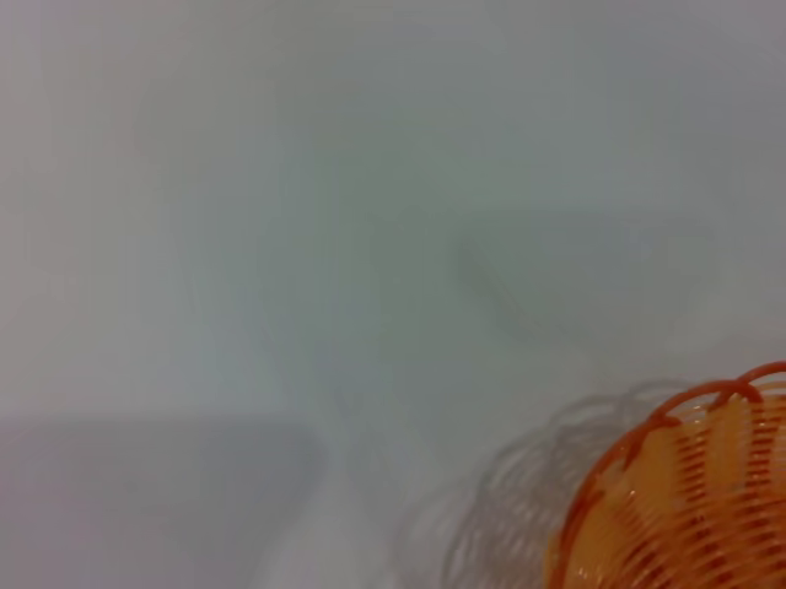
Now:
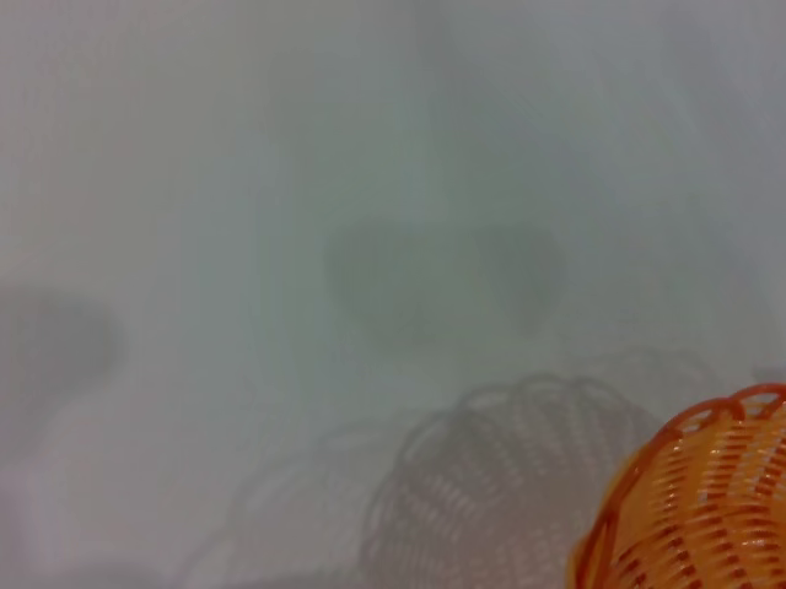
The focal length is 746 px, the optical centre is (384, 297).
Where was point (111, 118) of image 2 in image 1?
[293, 179]
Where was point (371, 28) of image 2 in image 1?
[482, 17]
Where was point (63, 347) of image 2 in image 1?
[325, 390]
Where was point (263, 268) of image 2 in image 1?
[464, 269]
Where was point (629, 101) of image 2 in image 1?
out of view
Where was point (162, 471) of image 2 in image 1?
[444, 477]
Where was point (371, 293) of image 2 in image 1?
[569, 263]
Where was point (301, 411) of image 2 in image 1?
[545, 391]
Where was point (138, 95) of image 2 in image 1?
[307, 151]
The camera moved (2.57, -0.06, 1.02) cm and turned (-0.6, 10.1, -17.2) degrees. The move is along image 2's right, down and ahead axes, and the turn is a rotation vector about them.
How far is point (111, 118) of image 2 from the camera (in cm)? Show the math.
Same point in image 1: (293, 179)
Lens distortion: small
Corrected for the turn = (293, 179) rotated by (0.6, -10.1, 17.2) degrees = (199, 124)
Parallax in x = 199 - 111 = 88 px
Pixels from centre = 199 - 384 = -185 px
Depth = (focal length × move right - pixels from centre × move ahead) / parallax = (746 × 2.57 - (-185) × 1.02) / 88 = (1917.22 - (-188.7)) / 88 = 2105.92 / 88 = 23.9 cm
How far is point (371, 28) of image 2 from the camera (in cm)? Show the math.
Same point in image 1: (482, 17)
Lens distortion: small
Corrected for the turn = (482, 17) rotated by (0.6, -10.1, 17.2) degrees = (430, 35)
Parallax in x = 430 - 371 = 59 px
Pixels from centre = 430 - 384 = 46 px
Depth = (focal length × move right - pixels from centre × move ahead) / parallax = (746 × 2.57 - 46 × 1.02) / 59 = (1917.22 - 46.92) / 59 = 1870.3 / 59 = 31.7 cm
